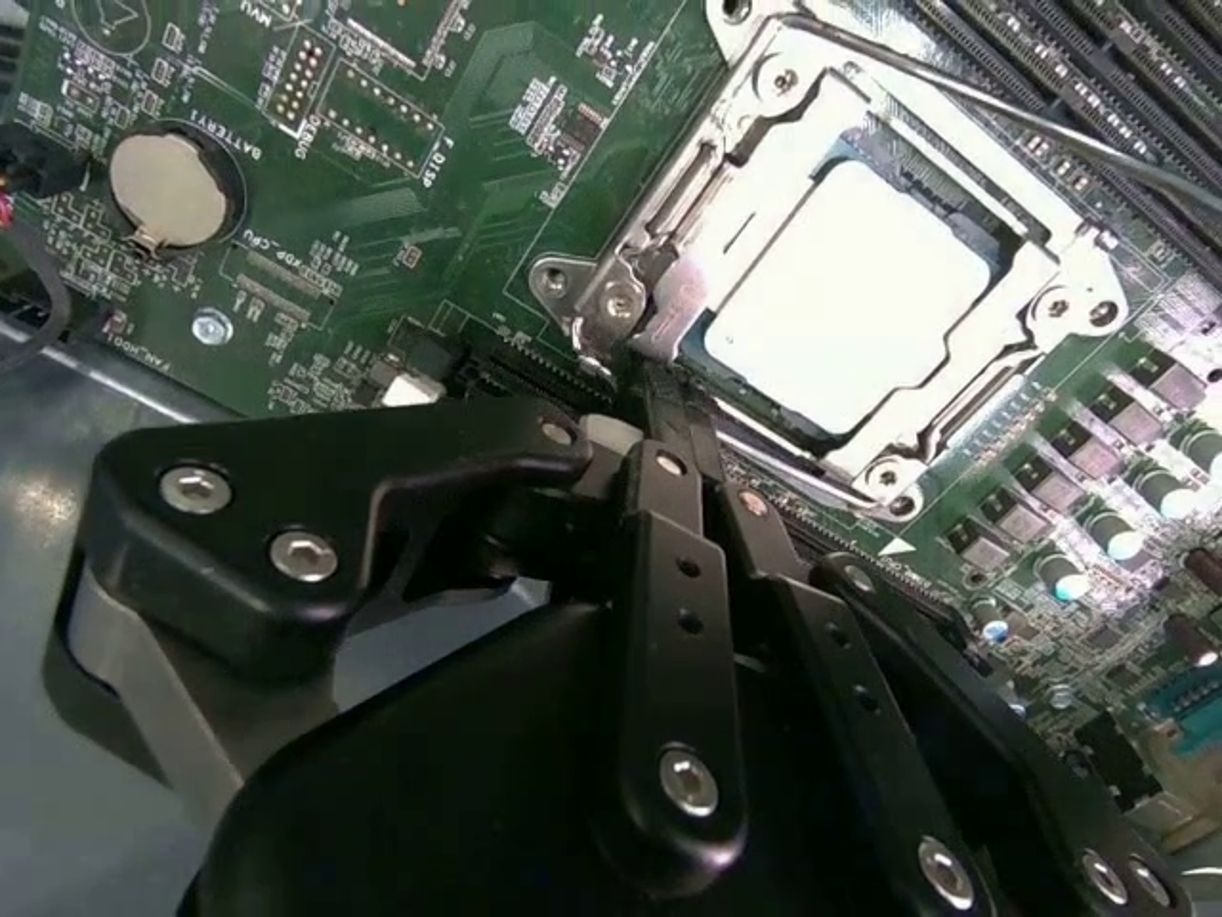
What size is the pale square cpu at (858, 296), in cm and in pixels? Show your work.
Physical size ≈ 4.3 cm
Opposite edges: (780, 401), (924, 209)
Apparent size = √((924 - 780)² + (401 - 209)²) = 240 px
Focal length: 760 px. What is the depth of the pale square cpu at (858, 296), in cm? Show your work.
Distance from the camera = focal length × physical size / apparent size = 760 × 4.3 / 240 = 13.6 cm
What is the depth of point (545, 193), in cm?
13.8
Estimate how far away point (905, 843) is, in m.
0.07
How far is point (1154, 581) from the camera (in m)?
0.18
